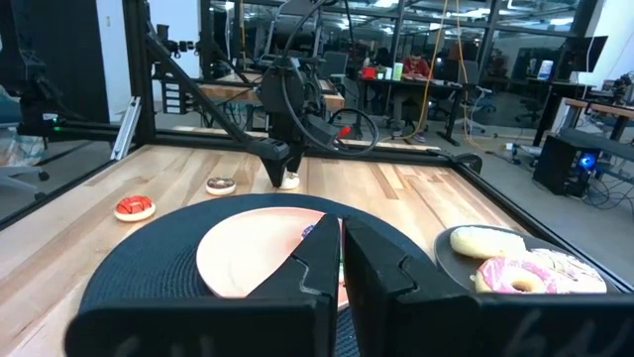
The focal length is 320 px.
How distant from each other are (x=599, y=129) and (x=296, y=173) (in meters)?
4.287

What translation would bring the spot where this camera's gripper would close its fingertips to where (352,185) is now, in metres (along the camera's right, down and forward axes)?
(0.058, -0.004, 0.517)

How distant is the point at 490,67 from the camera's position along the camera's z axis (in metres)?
4.080

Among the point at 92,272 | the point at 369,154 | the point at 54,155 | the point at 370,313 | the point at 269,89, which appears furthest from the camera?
the point at 54,155

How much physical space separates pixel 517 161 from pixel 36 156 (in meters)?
5.024

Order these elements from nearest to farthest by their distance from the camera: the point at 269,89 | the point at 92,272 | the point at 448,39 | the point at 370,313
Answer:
1. the point at 370,313
2. the point at 92,272
3. the point at 269,89
4. the point at 448,39

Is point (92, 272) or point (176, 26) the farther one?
point (176, 26)

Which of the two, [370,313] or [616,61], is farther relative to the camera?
[616,61]

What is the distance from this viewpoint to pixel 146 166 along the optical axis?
0.627m

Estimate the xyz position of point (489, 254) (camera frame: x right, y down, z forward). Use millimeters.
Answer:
(204, 89, 377)

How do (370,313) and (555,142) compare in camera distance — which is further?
(555,142)

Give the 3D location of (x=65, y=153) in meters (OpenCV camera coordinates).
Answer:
(-2.337, -0.234, 2.974)

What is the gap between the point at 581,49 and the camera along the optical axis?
3411mm

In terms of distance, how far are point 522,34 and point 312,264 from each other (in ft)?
16.006

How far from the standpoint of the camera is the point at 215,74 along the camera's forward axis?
2194 mm

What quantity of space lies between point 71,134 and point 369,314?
37.49 inches

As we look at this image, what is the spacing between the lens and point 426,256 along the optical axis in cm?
41.8

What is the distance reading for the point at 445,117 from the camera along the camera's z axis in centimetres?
413.2

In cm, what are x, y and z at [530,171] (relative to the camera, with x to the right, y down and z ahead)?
(239.4, -8.2, 358.0)

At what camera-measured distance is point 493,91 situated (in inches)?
162.87

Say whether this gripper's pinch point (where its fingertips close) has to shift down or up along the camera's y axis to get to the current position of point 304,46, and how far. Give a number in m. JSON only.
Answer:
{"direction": "up", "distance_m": 0.215}

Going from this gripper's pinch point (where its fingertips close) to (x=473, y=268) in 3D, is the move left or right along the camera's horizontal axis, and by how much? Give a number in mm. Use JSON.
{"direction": "right", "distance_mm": 176}

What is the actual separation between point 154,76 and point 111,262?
0.559m

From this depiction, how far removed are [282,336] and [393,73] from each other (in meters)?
3.696

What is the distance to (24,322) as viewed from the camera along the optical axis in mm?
276

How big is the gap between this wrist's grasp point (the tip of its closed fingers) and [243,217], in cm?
32.6

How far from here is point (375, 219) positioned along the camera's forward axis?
0.499 metres
